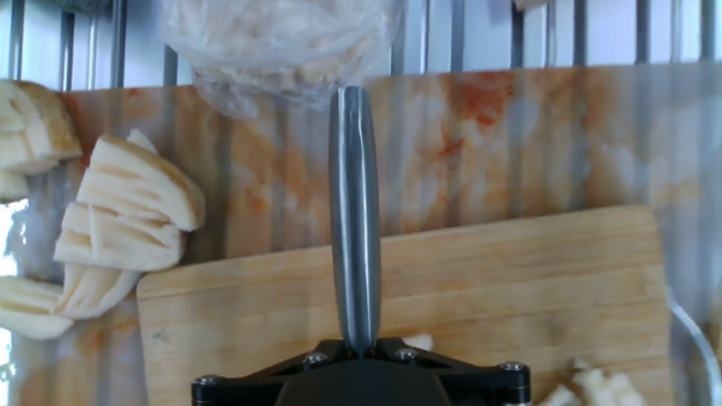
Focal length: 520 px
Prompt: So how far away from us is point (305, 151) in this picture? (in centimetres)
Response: 36.4

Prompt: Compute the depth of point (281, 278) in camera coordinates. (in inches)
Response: 13.5

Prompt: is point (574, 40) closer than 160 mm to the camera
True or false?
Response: False

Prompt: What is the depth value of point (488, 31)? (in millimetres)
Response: 356

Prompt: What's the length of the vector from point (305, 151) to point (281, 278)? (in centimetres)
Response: 8.9

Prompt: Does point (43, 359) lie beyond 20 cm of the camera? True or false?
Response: True

